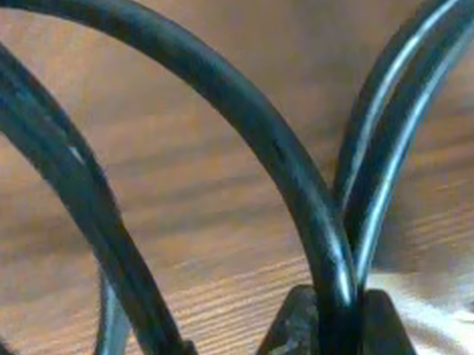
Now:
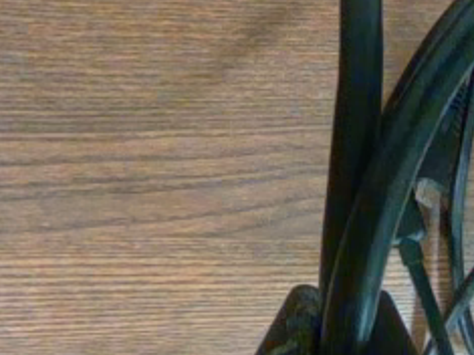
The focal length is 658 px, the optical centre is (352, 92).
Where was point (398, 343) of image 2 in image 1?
on the gripper
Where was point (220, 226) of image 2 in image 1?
out of view
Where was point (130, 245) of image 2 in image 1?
out of view
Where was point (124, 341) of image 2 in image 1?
out of view
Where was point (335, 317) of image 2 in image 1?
on the gripper
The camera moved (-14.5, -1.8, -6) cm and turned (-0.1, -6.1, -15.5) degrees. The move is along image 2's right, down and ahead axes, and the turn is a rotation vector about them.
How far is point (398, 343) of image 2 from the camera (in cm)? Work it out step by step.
In image 1: it moves with the camera, so can't triangulate
Estimated depth ≈ 7.5 cm
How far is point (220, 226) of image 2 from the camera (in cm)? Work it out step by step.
In image 1: out of view, so can't triangulate
Estimated depth ≈ 22.1 cm
